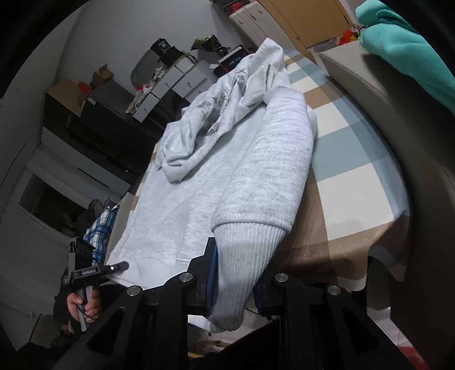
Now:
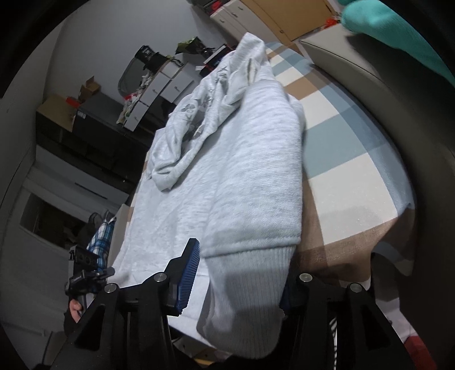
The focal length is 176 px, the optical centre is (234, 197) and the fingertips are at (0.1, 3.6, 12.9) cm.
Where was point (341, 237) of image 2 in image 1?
[342, 235]
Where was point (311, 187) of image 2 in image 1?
[319, 189]
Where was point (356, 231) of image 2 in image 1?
[356, 231]
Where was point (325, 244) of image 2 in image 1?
[328, 240]
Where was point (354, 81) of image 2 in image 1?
[365, 97]
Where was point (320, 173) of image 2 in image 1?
[327, 178]
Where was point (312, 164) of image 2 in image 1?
[320, 168]
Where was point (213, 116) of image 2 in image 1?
[229, 115]
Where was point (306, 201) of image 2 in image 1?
[313, 201]
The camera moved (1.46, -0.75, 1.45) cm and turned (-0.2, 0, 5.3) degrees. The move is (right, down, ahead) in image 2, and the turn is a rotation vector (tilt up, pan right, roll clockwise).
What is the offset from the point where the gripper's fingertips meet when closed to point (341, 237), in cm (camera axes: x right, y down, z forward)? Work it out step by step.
Match in image 1: (342, 235)
Lens distortion: too large to triangulate
Depth ≈ 11.7 cm
Right of the camera ≈ 8.4 cm
Down from the camera ≈ 3.2 cm
From the fingertips = (right, down, depth) - fingertips = (8.4, 3.2, 11.7) - (0.1, 3.6, 12.9) = (8.3, -0.4, -1.2) cm
If I closed now, would that point be between the fingertips? no
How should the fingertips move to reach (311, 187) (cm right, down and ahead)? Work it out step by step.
Match in image 1: (319, 189)
Lens distortion: small
With the camera's turn undone = (319, 189) rotated by (0.2, 0, -5.3) degrees = (318, 181)
Parallax in x = 318 - 311 = 7 px, too small to triangulate
Depth ≈ 15.3 cm
Right of the camera ≈ 7.2 cm
Down from the camera ≈ -0.9 cm
From the fingertips = (right, down, depth) - fingertips = (7.2, -0.9, 15.3) - (0.1, 3.6, 12.9) = (7.1, -4.5, 2.4) cm
If I closed now, would that point be between the fingertips? no
